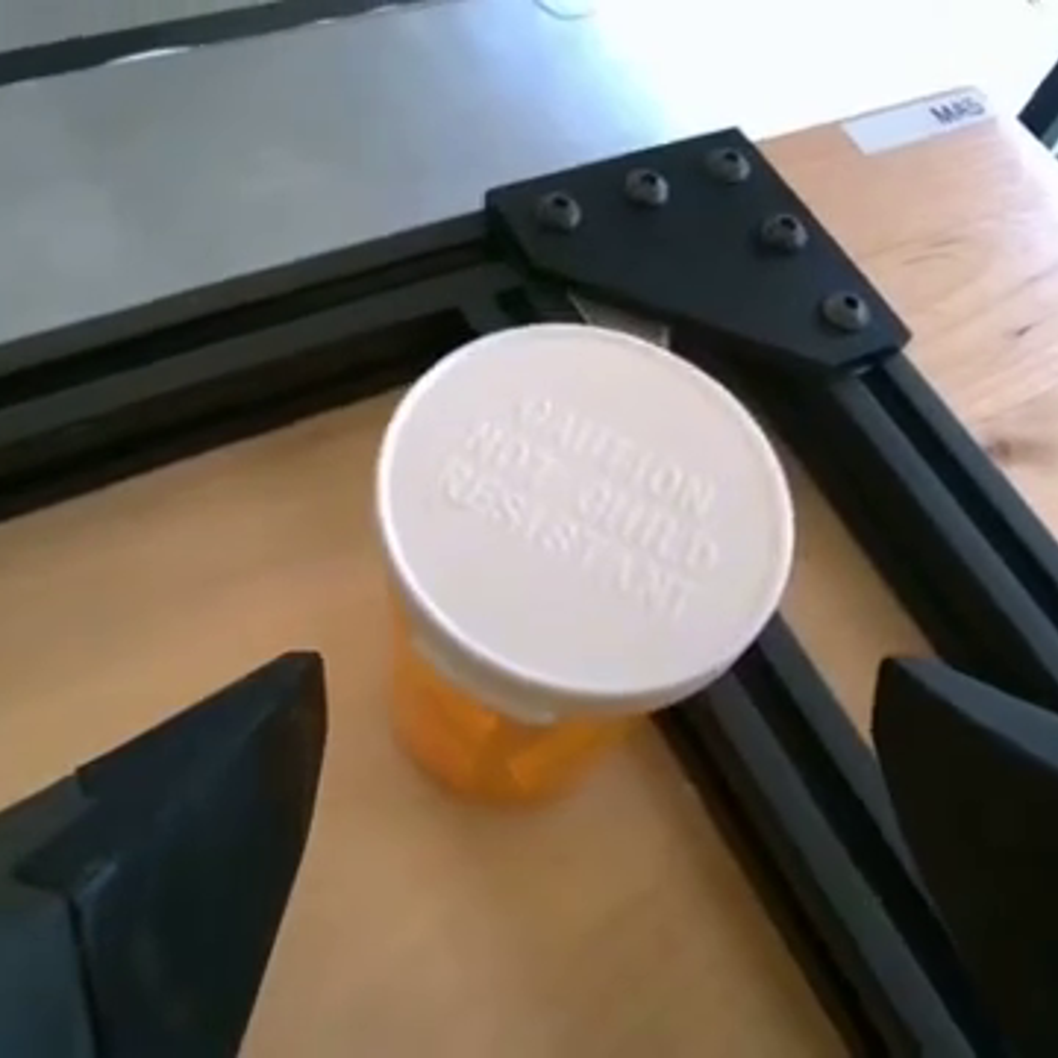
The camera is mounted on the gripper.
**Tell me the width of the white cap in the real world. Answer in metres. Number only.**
0.044

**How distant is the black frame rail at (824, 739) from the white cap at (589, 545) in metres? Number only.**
0.065

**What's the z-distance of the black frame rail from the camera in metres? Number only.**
0.141

